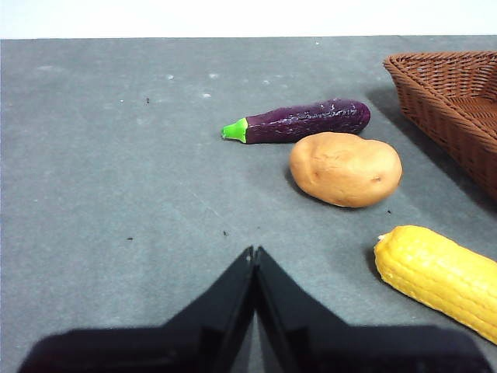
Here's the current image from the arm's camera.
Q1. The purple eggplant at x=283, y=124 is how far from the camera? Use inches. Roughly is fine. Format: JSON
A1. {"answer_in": 15}

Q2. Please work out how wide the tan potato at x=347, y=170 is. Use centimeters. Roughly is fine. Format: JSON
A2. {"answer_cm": 6}

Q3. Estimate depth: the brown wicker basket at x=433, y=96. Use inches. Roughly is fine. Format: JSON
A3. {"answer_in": 14}

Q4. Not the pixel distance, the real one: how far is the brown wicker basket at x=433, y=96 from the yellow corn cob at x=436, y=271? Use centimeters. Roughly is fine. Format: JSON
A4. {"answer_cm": 21}

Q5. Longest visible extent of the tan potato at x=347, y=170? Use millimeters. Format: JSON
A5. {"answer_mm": 92}

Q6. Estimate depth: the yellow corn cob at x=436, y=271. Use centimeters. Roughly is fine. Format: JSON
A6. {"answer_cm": 22}

